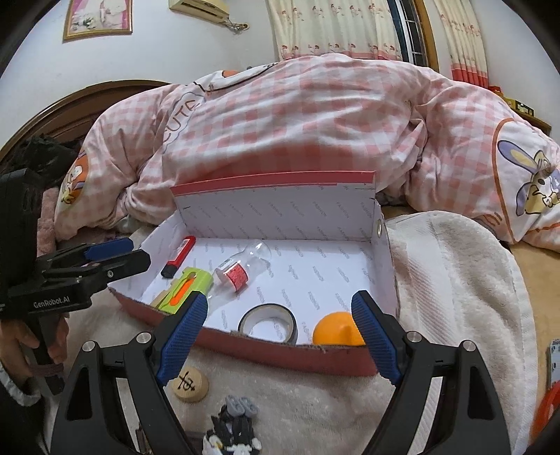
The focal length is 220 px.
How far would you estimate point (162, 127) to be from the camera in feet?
1.138

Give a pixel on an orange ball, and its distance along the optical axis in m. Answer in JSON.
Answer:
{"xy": [336, 331], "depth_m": 0.129}

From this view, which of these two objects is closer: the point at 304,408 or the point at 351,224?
the point at 304,408

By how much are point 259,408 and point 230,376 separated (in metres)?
0.037

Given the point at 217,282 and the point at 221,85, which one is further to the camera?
the point at 221,85

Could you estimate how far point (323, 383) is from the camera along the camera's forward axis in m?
0.128

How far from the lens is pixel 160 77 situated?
41.71 inches

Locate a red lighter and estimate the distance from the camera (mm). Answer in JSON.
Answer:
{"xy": [179, 259], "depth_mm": 271}

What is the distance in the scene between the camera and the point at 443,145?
0.849 ft

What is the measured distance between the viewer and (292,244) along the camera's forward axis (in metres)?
0.272

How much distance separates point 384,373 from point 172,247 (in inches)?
12.12

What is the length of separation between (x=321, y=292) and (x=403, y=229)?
0.143m

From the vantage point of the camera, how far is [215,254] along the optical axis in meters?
0.280

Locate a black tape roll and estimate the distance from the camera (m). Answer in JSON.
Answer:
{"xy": [268, 322], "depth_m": 0.183}

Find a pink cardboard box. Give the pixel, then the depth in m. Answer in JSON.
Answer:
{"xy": [273, 182], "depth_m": 0.239}

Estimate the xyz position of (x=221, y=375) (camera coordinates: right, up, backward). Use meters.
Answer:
(-0.049, -0.114, -0.143)

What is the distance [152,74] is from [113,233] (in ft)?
4.342

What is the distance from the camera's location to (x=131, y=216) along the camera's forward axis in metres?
0.410

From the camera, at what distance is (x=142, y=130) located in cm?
37.0

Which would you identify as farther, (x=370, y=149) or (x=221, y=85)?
(x=221, y=85)

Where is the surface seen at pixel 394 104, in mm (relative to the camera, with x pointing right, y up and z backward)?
(163, 187, -234)

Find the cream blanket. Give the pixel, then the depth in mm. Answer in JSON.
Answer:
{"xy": [455, 280], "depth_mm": 168}

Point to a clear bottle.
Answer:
(242, 268)
